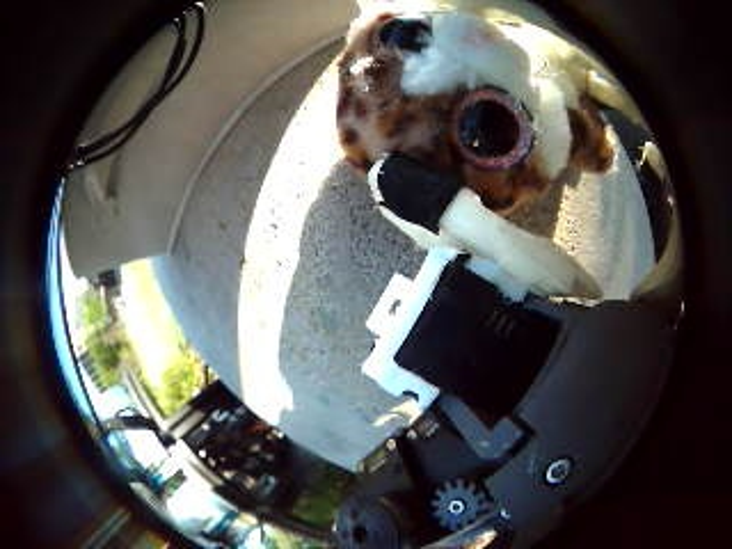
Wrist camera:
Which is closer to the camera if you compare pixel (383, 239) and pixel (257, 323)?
pixel (383, 239)

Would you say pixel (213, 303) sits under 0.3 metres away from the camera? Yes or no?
yes

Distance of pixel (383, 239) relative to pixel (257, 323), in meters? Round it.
0.12 metres

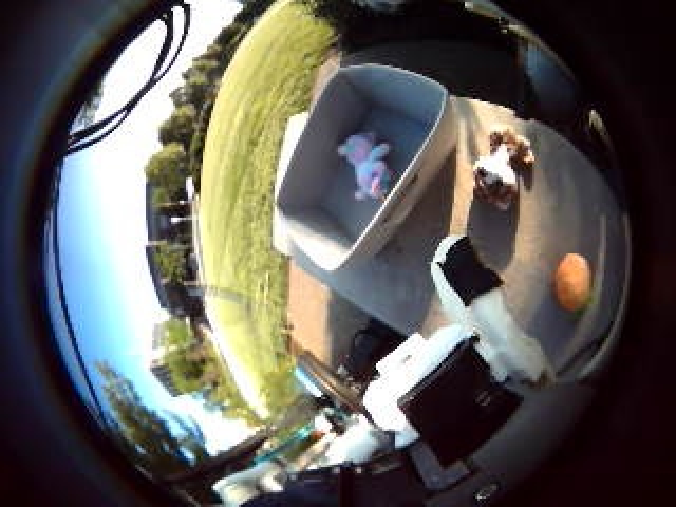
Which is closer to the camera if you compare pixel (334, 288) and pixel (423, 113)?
pixel (423, 113)

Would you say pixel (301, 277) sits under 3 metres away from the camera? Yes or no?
yes

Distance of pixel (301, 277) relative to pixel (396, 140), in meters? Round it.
1.48 metres

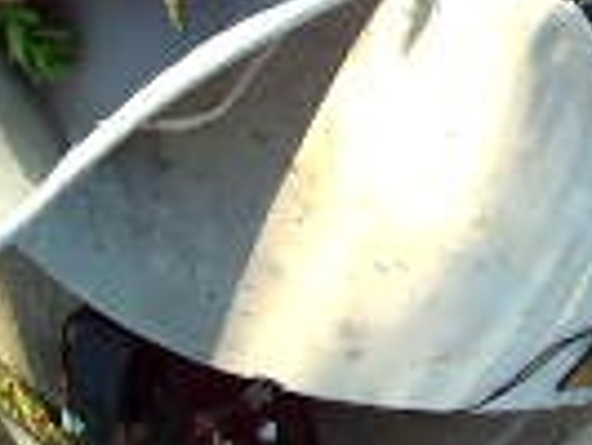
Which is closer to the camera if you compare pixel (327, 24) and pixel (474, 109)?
pixel (327, 24)

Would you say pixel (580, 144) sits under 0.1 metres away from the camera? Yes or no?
no

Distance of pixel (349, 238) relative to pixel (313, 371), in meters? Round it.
0.21 metres

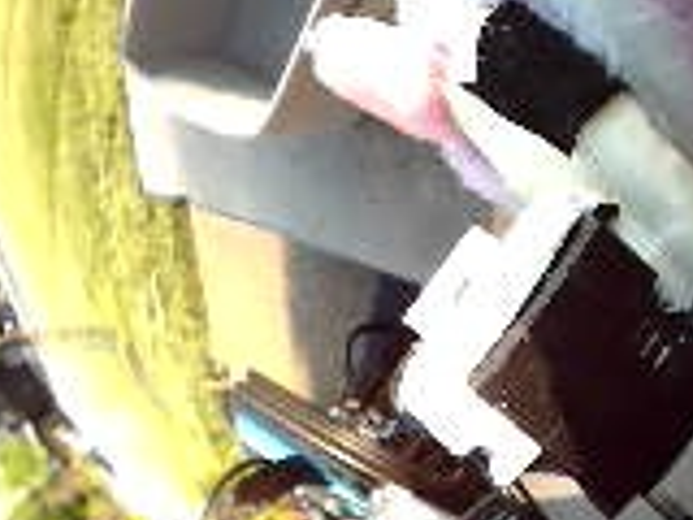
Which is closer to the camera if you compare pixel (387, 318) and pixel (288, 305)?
pixel (387, 318)

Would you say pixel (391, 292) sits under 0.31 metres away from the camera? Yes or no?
no

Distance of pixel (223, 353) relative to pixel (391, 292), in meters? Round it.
1.54 metres

